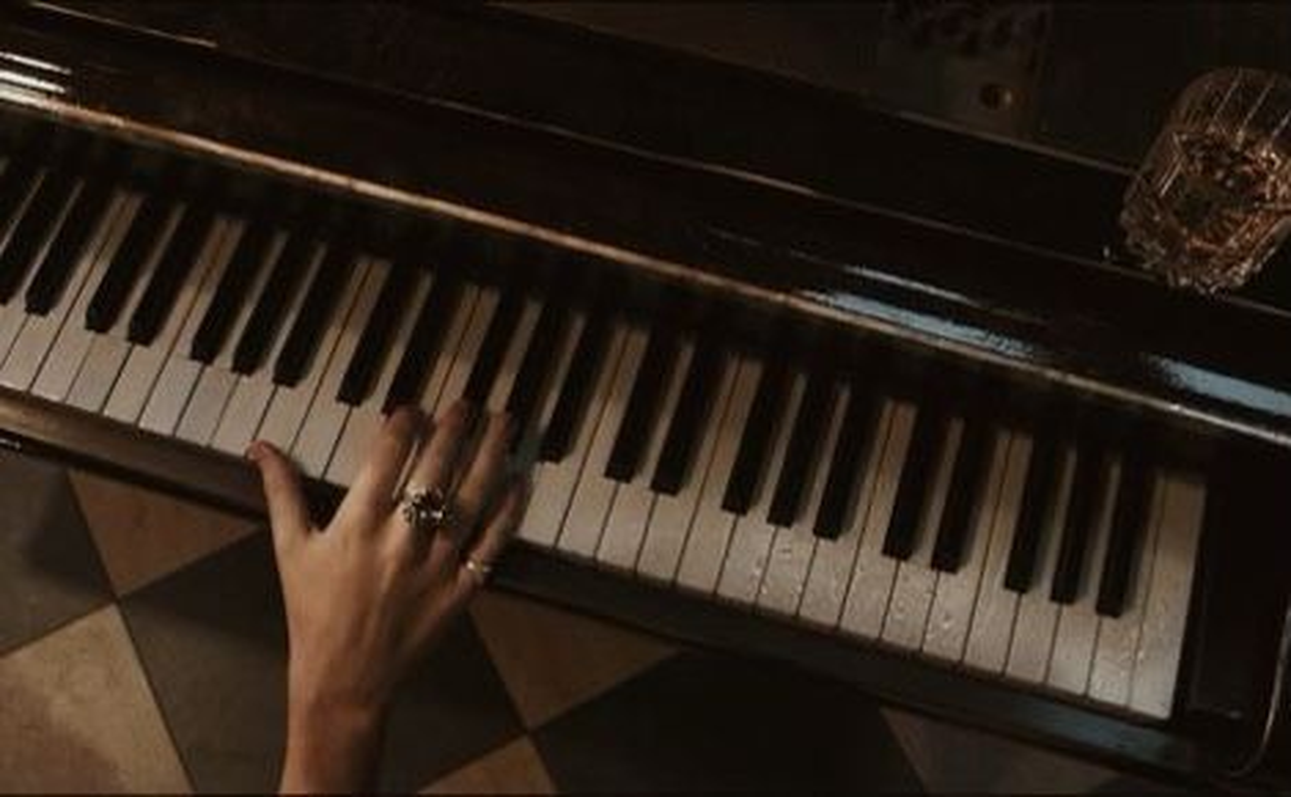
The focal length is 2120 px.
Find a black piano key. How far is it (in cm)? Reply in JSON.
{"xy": [1124, 537], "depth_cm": 123.7}
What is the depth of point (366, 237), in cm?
126.7
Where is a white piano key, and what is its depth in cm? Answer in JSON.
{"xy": [1168, 595], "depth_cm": 124.1}
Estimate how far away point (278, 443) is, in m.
1.254
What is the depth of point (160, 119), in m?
1.167
